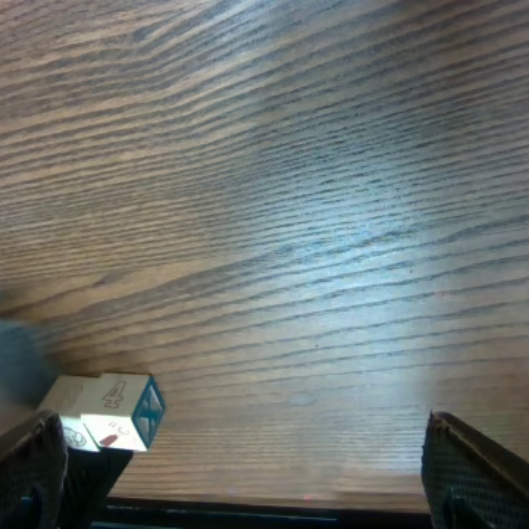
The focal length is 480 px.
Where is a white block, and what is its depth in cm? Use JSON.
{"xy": [71, 394], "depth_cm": 26.5}
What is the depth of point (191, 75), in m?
0.159
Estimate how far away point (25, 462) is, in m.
0.078
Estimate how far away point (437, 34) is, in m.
0.136
